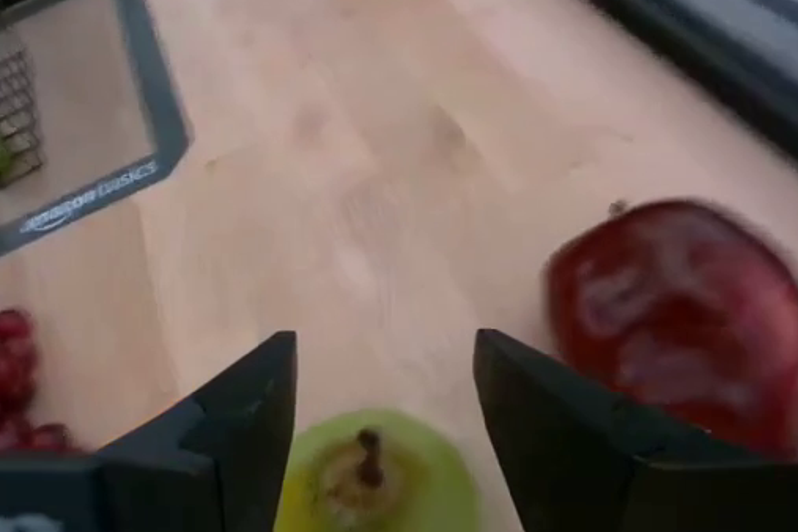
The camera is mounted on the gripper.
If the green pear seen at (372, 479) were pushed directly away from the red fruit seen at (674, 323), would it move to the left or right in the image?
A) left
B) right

A

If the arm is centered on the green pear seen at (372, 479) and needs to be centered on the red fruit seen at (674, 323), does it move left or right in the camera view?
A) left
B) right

B

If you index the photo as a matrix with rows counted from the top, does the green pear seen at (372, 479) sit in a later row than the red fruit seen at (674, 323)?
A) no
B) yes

B

